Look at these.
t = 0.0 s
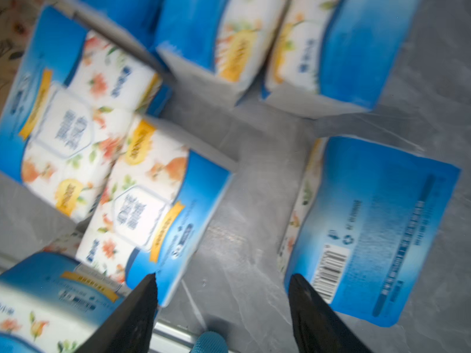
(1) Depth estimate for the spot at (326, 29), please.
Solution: 11.7 centimeters.
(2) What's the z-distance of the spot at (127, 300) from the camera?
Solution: 7.5 centimeters.
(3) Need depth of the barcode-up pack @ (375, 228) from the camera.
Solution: 15.7 centimeters.
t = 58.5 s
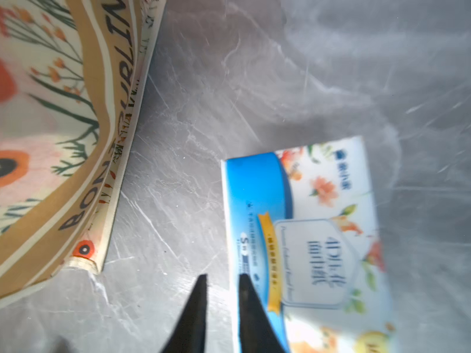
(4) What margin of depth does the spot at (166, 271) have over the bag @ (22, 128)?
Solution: 13.5 centimeters.
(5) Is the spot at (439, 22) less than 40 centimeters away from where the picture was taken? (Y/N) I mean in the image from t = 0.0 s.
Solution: Y.
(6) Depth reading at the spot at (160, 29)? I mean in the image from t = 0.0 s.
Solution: 11.6 centimeters.
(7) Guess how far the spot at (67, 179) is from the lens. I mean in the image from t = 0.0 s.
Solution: 14.8 centimeters.
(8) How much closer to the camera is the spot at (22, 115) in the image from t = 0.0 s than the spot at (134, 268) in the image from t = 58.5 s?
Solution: 8.8 centimeters.
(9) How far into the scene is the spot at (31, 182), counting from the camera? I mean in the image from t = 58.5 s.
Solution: 9.6 centimeters.
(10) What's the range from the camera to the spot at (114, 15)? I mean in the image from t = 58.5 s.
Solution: 13.3 centimeters.
